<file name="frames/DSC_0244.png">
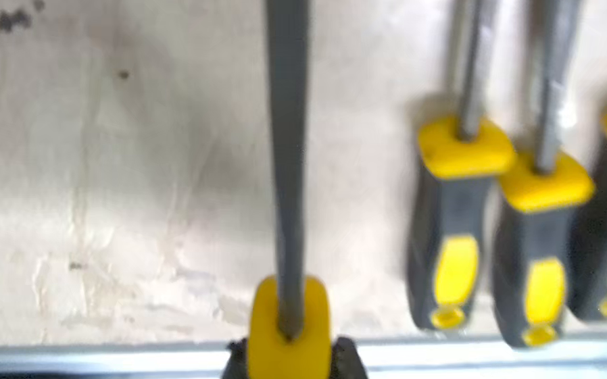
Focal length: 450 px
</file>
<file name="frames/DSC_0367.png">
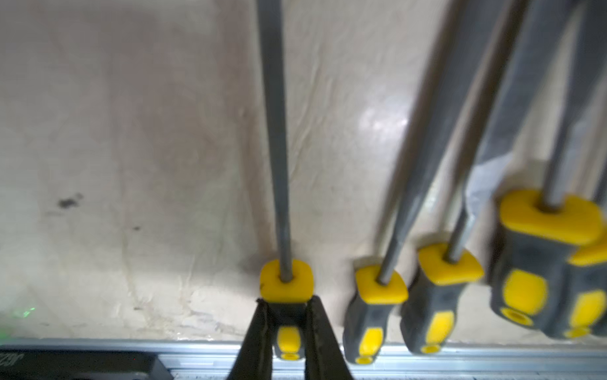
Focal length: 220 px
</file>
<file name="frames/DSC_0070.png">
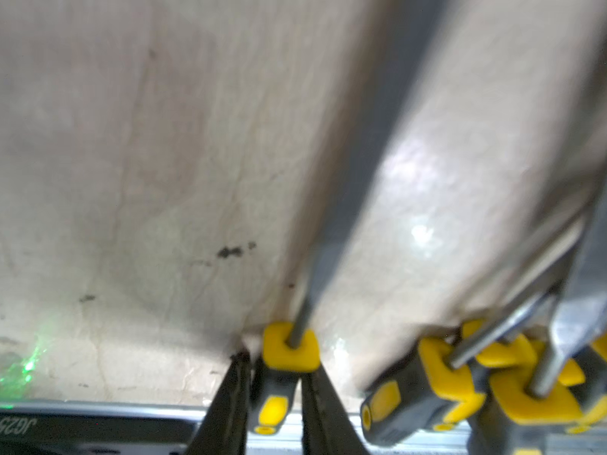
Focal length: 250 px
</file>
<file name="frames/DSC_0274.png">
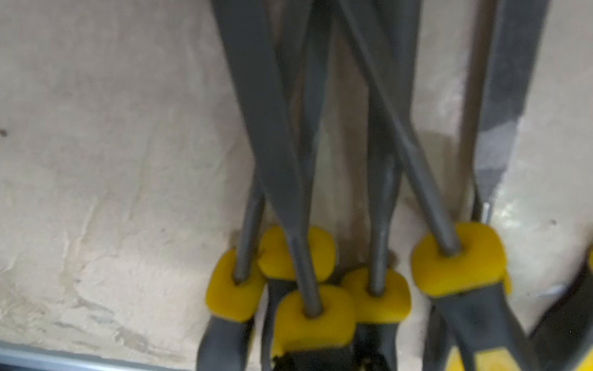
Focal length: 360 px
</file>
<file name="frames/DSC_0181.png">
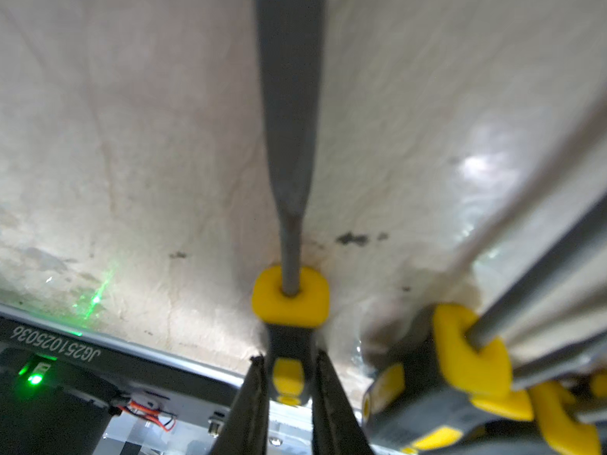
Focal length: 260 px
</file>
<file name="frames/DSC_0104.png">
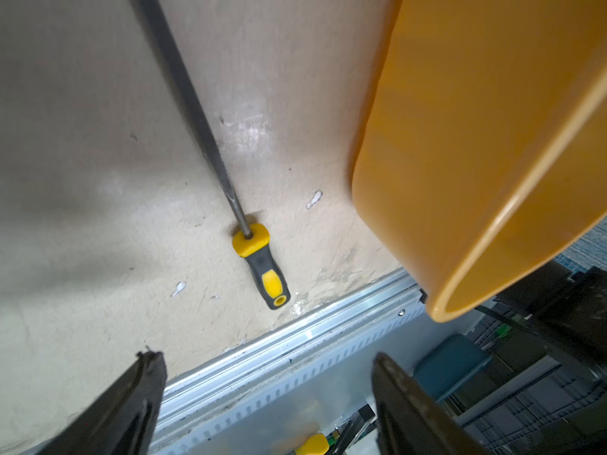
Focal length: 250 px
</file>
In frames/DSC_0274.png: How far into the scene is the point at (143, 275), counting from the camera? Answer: 10.3 centimetres
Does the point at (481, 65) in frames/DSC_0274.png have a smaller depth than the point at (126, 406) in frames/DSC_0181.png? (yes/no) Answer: Yes
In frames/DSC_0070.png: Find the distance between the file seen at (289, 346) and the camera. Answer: 7.1 centimetres
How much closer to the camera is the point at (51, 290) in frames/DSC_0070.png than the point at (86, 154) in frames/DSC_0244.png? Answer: 3.6 centimetres
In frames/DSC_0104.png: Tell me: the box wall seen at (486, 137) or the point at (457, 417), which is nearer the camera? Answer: The box wall seen at (486, 137)
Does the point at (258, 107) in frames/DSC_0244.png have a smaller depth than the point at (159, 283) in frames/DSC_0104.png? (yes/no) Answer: Yes
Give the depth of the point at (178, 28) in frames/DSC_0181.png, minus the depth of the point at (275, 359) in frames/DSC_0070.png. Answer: -3.6 centimetres
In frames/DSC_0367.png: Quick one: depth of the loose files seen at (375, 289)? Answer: 8.0 centimetres
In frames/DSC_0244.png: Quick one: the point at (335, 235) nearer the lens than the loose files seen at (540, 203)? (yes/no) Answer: No
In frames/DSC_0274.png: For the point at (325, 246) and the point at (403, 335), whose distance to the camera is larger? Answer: The point at (403, 335)
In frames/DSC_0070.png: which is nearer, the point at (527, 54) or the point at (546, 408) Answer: The point at (527, 54)
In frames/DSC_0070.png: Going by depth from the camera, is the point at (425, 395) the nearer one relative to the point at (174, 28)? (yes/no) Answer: No
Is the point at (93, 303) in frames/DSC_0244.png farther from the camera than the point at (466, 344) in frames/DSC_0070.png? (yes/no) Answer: Yes
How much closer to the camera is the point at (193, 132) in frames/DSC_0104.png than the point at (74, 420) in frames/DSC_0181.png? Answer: 5.5 centimetres
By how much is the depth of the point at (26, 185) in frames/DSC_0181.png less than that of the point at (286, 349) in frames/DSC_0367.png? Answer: 3.3 centimetres
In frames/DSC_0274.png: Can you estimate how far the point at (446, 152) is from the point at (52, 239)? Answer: 9.6 centimetres
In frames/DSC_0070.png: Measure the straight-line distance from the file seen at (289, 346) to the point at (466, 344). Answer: 4.9 centimetres
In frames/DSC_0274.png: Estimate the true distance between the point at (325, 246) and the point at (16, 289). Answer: 9.5 centimetres
